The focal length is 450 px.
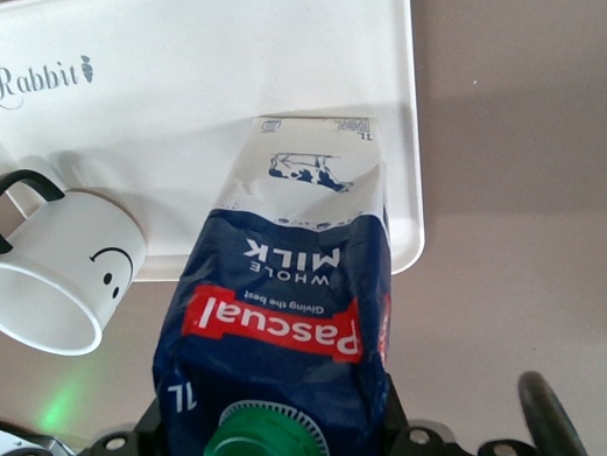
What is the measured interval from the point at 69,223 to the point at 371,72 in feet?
0.739

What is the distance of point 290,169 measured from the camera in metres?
0.214

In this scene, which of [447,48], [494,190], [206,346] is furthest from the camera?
[494,190]

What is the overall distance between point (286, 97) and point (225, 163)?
0.219 ft

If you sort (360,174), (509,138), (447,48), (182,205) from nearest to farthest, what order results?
1. (360,174)
2. (447,48)
3. (509,138)
4. (182,205)

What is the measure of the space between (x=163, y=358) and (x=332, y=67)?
18.3 centimetres

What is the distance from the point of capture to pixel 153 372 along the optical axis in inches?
5.03

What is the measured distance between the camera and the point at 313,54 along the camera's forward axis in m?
0.245

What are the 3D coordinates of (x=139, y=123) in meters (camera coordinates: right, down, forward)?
(-0.107, -0.069, 0.295)

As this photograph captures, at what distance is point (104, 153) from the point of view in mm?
316

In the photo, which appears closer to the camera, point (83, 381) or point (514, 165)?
point (514, 165)

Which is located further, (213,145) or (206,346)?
(213,145)

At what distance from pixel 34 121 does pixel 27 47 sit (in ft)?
0.176

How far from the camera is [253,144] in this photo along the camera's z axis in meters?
0.241

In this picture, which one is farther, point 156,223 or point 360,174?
point 156,223

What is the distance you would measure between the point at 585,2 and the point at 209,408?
9.38 inches

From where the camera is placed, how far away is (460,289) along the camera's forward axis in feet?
1.133

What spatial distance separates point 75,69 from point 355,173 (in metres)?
0.192

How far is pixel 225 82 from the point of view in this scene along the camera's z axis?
265mm

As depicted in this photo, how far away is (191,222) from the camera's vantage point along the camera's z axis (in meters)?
0.345

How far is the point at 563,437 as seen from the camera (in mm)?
90

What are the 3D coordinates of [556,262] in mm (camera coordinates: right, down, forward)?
(177, 24, 311)

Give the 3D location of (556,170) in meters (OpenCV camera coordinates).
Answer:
(0.152, -0.034, 0.267)
